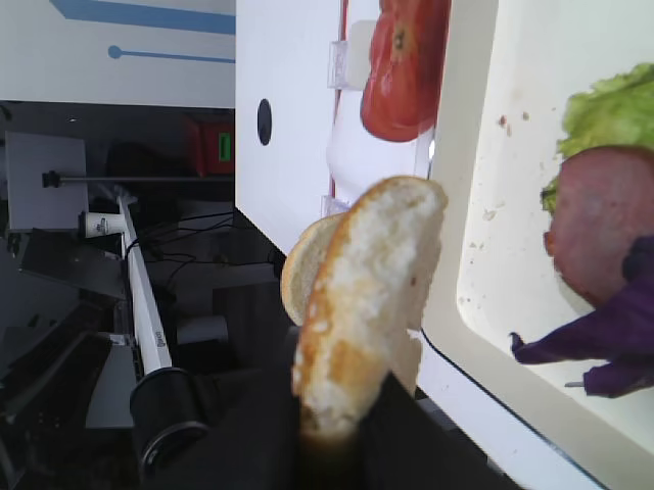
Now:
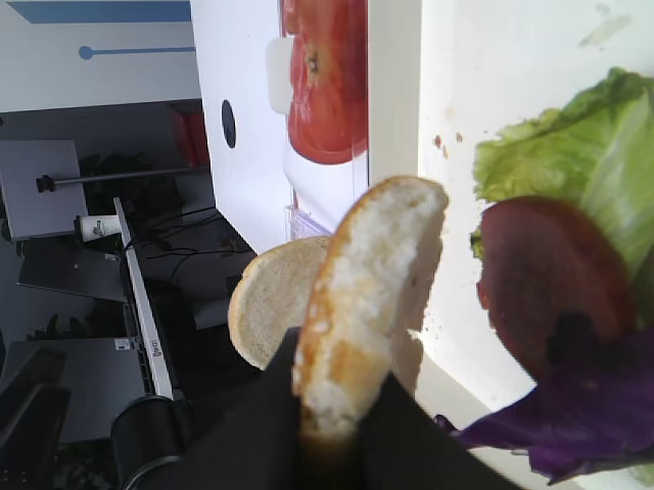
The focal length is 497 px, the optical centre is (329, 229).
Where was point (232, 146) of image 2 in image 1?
[265, 143]
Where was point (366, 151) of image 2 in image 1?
[430, 129]
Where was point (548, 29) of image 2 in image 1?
[624, 17]
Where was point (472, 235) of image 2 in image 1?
[544, 190]
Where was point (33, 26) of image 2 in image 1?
[67, 21]
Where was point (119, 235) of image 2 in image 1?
[121, 234]
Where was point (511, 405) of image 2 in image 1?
[588, 315]
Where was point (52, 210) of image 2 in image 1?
[54, 206]
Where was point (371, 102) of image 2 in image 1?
[443, 82]
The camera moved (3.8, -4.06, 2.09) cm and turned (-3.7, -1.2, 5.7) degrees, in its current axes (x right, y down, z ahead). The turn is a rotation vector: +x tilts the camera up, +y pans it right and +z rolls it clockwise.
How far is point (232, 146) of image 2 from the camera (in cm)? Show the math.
Same point in image 1: (265, 143)
Lens distortion: small
Without the rotation = (265, 143) rotated by (3.7, 1.2, -5.7) degrees = (265, 116)
Parallax in x = 265 - 232 = 33 px
Pixels from centre = 265 - 329 = -64 px
Depth = (focal length × move right - pixels from centre × move ahead) / parallax = (497 × 3.8 - (-64) × 2.09) / 33 = (1888.6 - (-133.76)) / 33 = 2022.36 / 33 = 61.3 cm
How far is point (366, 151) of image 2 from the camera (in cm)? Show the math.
Same point in image 1: (430, 129)
Lens distortion: small
Without the rotation = (430, 129) rotated by (3.7, 1.2, -5.7) degrees = (430, 84)
Parallax in y = 84 - 151 = -67 px
Pixels from centre = 84 - 229 = -145 px
Depth = (focal length × move down - pixels from centre × move ahead) / parallax = (497 × (-4.06) - (-145) × 2.09) / (-67) = (-2017.82 - (-303.05)) / (-67) = -1714.77 / (-67) = 25.6 cm
